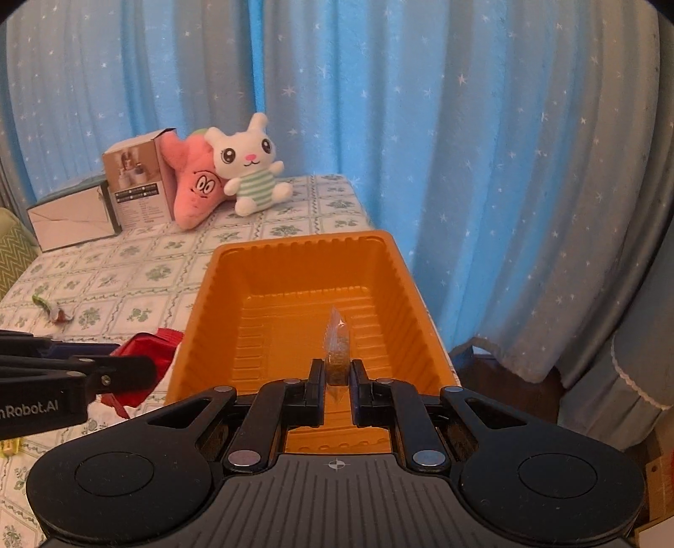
Of the point at x=188, y=152 and the point at x=557, y=407, the more distant from the viewpoint is the point at x=557, y=407.
Of the point at x=507, y=272 and the point at x=198, y=44, the more distant from the viewpoint is the point at x=507, y=272.
Of the point at x=538, y=353 and the point at x=534, y=84, the more distant from the viewpoint is the point at x=538, y=353.
The point at x=326, y=118 appears at a camera distance of 65.6 cm.
The distance from the point at x=507, y=272 to the point at x=188, y=152 is 97.1 cm.
